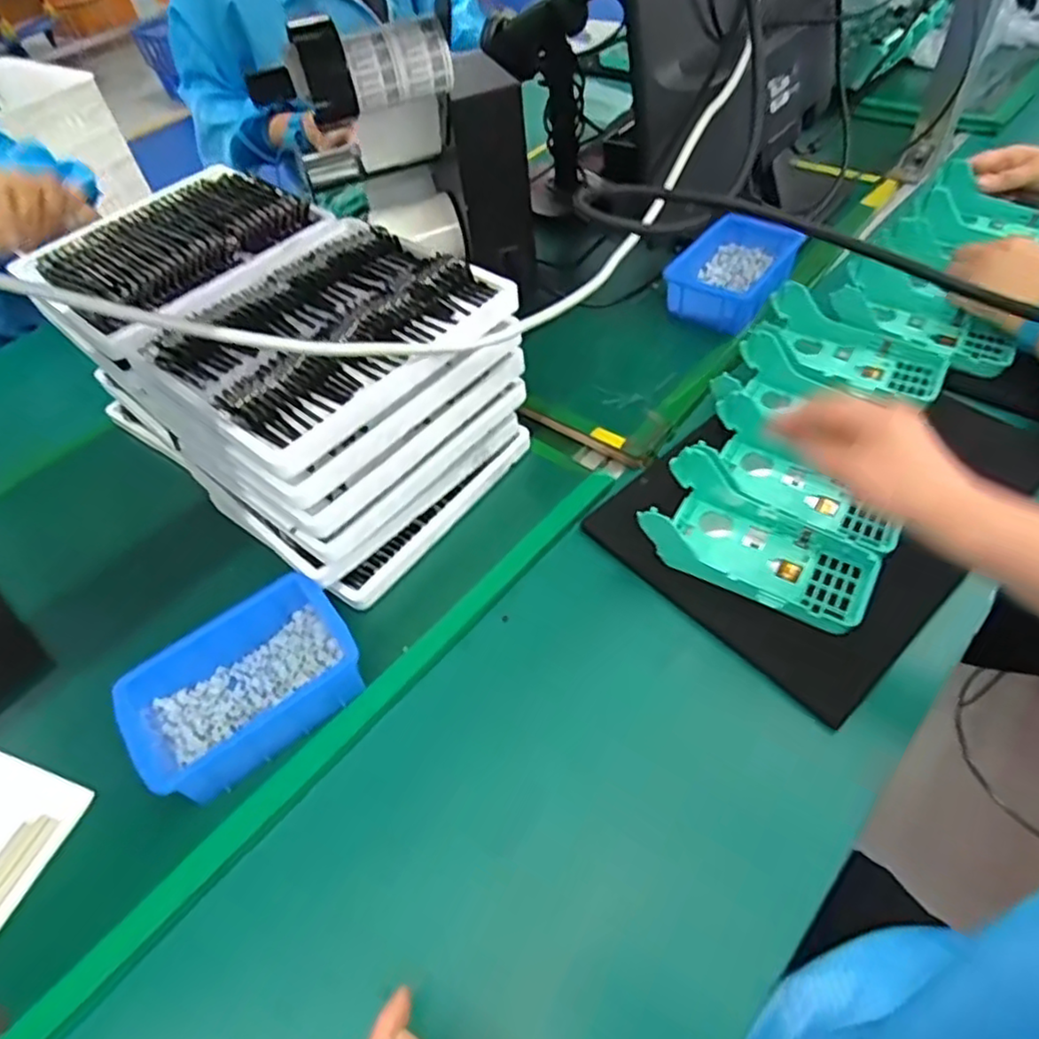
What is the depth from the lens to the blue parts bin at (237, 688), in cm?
46.7
